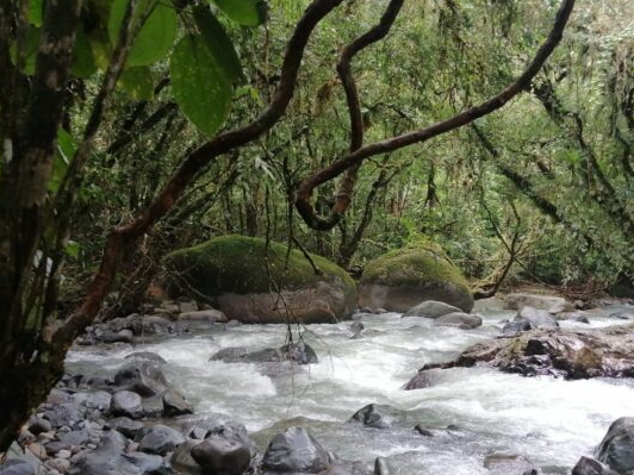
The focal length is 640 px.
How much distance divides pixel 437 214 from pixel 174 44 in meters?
12.4

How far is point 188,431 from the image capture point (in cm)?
433

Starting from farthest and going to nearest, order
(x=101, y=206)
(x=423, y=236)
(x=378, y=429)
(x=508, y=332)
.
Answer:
1. (x=423, y=236)
2. (x=508, y=332)
3. (x=101, y=206)
4. (x=378, y=429)

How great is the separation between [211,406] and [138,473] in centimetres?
181

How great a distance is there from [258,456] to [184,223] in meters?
4.02

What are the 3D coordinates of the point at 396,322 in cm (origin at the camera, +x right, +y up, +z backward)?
(122, -130, -985)

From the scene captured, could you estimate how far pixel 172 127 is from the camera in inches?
275

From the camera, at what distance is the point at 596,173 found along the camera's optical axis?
952cm

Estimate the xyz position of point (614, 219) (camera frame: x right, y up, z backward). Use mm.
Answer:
(4534, 272, -9722)

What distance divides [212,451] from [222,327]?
509 centimetres

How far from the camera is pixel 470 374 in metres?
6.11

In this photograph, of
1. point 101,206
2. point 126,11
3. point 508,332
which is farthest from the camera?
point 508,332

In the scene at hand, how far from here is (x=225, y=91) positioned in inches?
38.6

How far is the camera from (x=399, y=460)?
3.99 m

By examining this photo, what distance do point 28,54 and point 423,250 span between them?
1126 cm

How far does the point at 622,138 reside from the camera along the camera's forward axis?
9.08 m

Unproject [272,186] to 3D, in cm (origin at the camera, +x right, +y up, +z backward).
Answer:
(-29, 33, -417)

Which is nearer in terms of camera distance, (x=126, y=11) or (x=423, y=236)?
(x=126, y=11)

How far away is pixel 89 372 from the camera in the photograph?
603cm

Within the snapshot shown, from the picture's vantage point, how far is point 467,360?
6.45 m

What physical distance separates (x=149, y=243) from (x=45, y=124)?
3.79 metres

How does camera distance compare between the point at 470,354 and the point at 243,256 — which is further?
the point at 243,256

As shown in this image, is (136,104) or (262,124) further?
(136,104)
